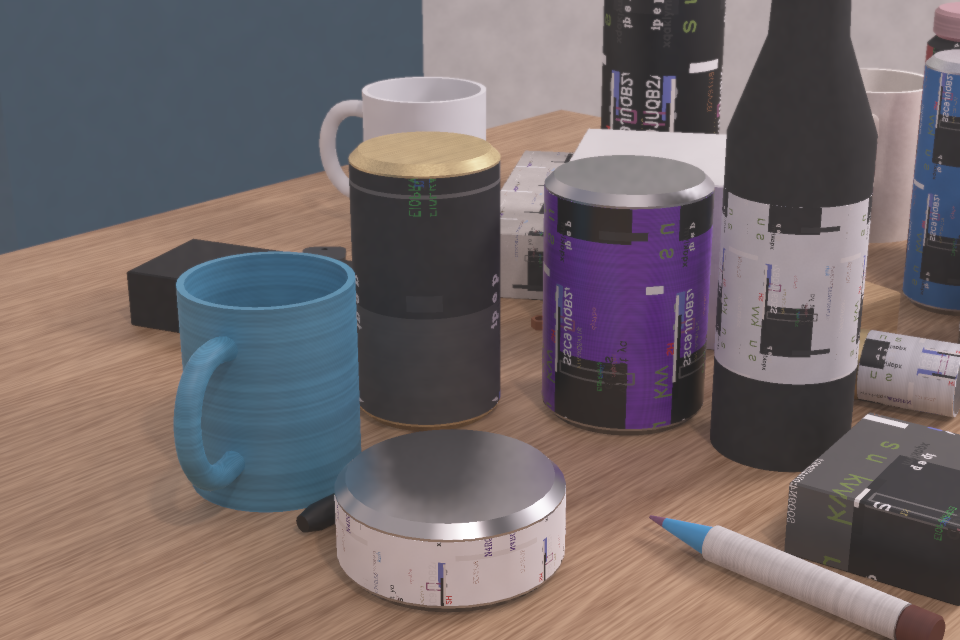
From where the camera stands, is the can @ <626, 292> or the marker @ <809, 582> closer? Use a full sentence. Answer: Looking at the can @ <626, 292> and the marker @ <809, 582>, the camera sits closer to the marker.
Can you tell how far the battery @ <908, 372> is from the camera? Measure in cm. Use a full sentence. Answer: The battery @ <908, 372> has a depth from the camera of 67.3 cm.
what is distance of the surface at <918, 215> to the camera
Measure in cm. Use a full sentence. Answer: The surface at <918, 215> lies at roughly 79.9 cm from the camera.
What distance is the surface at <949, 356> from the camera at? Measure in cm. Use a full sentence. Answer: The surface at <949, 356> sits 66.9 cm from the camera.
